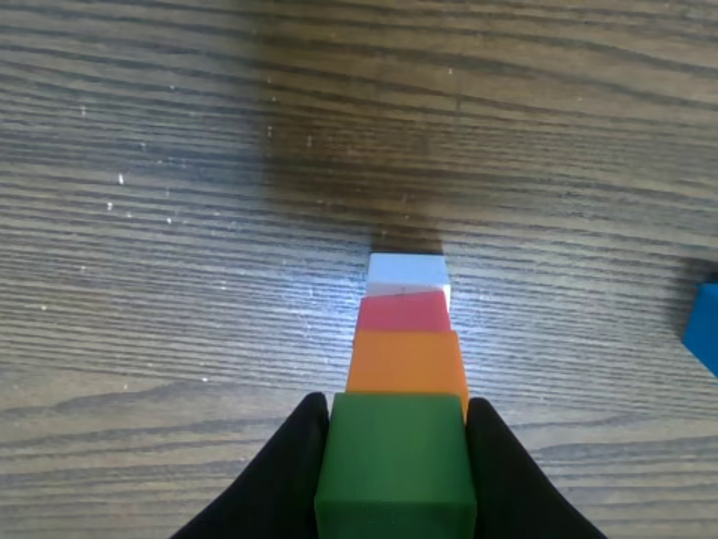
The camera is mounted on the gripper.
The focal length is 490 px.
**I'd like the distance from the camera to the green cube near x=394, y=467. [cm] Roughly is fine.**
8 cm

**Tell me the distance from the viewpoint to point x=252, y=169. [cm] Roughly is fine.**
17 cm

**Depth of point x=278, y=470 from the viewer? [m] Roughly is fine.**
0.07 m

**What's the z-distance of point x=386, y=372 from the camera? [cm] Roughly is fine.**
11 cm

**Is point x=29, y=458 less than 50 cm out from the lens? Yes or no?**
Yes

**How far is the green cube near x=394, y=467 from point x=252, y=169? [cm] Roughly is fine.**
11 cm

